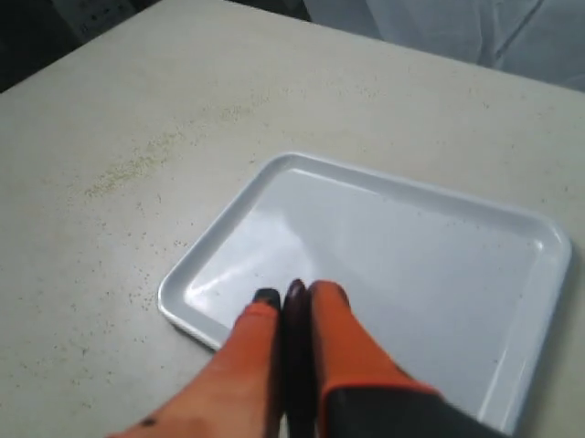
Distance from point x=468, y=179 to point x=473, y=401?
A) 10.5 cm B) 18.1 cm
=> B)
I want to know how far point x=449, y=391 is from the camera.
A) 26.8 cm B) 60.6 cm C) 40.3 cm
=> A)
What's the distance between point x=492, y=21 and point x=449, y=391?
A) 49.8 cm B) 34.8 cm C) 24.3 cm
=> A)
